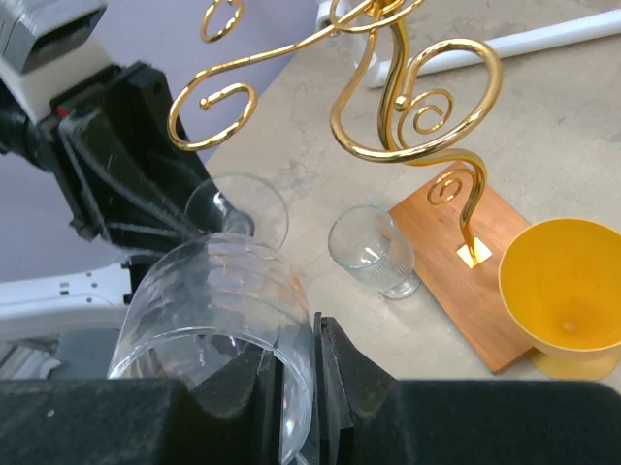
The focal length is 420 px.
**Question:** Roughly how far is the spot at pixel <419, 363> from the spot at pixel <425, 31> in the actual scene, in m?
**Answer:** Approximately 0.486 m

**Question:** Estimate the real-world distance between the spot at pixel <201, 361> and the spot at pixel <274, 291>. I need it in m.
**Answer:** Approximately 0.033 m

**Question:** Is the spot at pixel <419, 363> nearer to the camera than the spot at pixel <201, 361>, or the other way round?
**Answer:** The spot at pixel <201, 361>

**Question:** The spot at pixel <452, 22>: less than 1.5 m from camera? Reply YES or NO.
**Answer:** YES

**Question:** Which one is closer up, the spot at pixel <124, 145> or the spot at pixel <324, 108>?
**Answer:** The spot at pixel <124, 145>

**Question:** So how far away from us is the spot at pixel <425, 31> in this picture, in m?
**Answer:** Approximately 0.635 m

